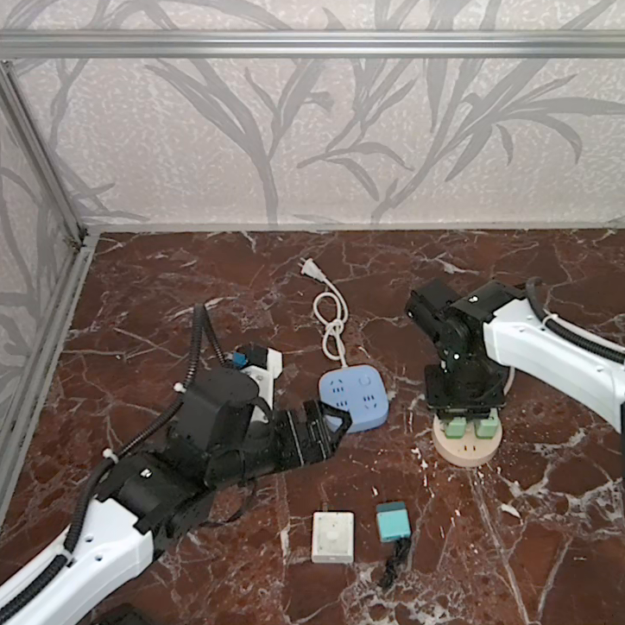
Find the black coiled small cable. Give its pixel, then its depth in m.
(403, 548), 0.841 m
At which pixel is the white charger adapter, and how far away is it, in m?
(333, 534), 0.840 m
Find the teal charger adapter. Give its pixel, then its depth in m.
(392, 517), 0.869 m
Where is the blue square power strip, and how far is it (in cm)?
(362, 391), 97.8 cm
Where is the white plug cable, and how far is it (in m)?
(330, 309), 1.113 m
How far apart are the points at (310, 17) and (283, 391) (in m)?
0.578
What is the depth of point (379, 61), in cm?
101.8
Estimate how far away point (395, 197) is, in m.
1.230
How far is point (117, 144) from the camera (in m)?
1.128
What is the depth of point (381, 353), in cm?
105.9
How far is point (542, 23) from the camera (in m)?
0.971
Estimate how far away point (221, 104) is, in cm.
107.4
